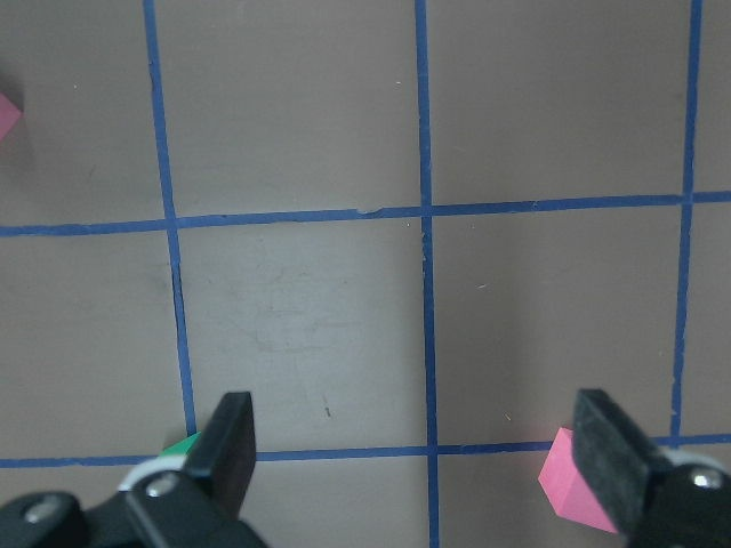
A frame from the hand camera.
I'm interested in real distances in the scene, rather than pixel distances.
distance from the point at (645,262) to the point at (32,268) - 58.0 centimeters
lens-to-point at (681,30) distance - 46.6 centimeters
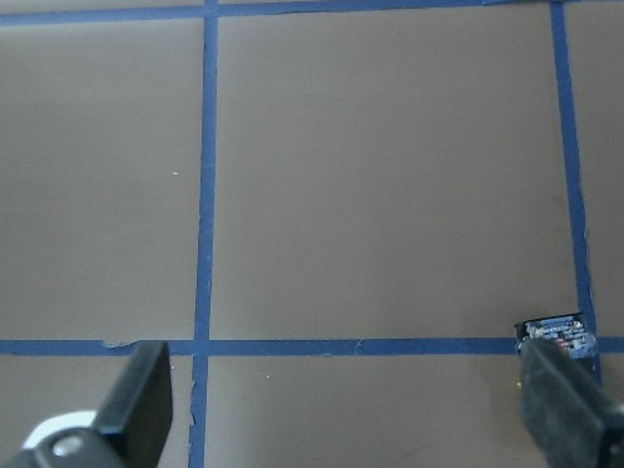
distance from the point at (483,323) to the point at (583,62) - 18.9 centimeters
lens-to-point at (579,154) distance - 38.3 centimeters
